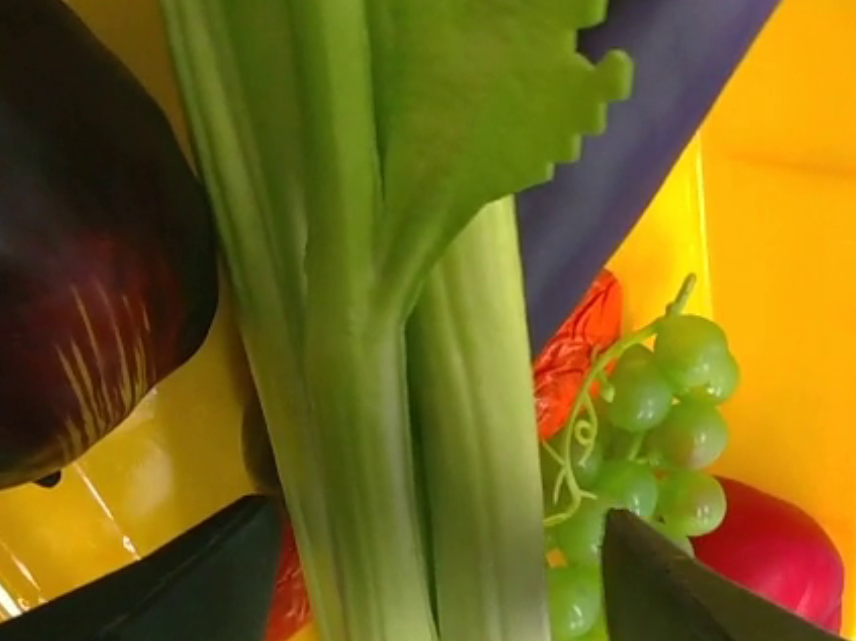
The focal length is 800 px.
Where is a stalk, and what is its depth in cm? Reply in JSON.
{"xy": [468, 338], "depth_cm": 12.3}
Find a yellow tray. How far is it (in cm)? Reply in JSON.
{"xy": [782, 207], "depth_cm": 20.5}
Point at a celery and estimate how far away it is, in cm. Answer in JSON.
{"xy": [383, 83], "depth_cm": 11.1}
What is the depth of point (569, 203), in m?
0.150
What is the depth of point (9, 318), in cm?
9.4
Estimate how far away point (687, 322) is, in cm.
20.3
